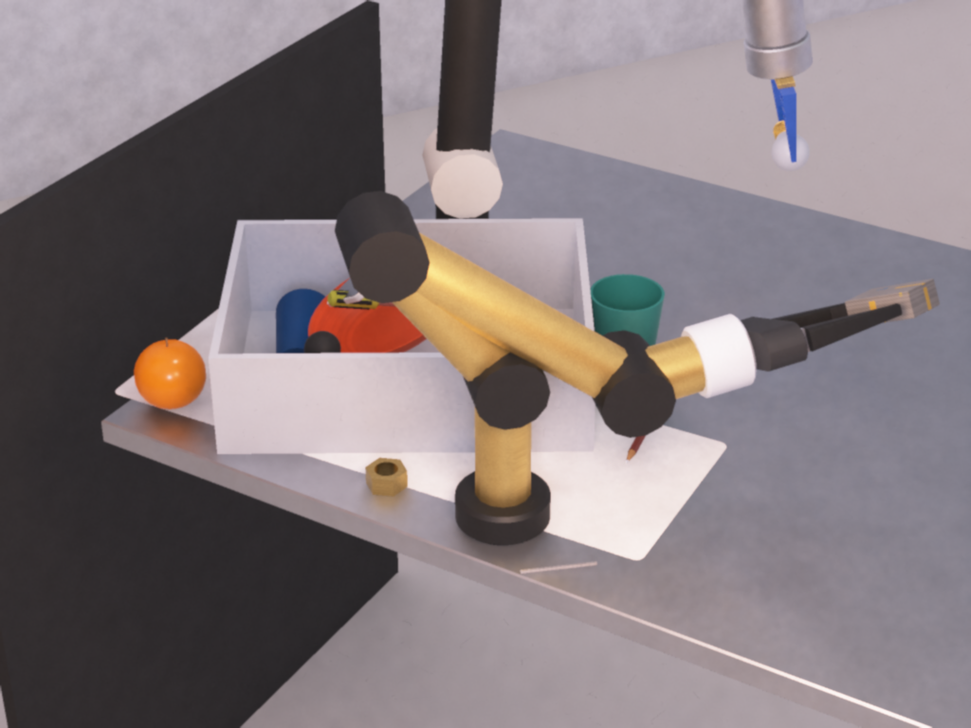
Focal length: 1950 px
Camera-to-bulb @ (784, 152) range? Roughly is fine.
From the viewpoint of this photo, the bulb @ (784, 152) is 2.3 meters away.

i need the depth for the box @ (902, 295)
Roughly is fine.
The depth of the box @ (902, 295) is 1.9 meters.

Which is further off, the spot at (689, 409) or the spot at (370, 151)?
When the spot at (689, 409) and the spot at (370, 151) are compared by camera distance, the farther is the spot at (370, 151).

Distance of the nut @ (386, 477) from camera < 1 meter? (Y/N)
N.

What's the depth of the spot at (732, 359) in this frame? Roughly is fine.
The spot at (732, 359) sits 1.9 meters from the camera.

